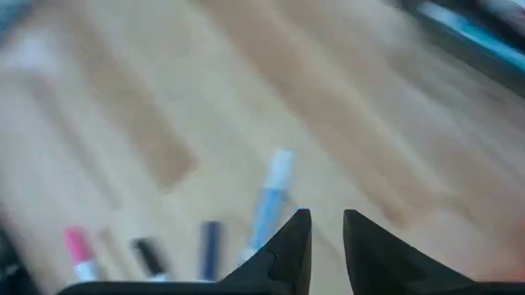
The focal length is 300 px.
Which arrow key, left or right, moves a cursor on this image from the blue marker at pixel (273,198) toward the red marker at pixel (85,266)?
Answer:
Left.
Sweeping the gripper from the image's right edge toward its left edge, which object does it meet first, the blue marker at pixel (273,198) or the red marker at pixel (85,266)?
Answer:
The blue marker.
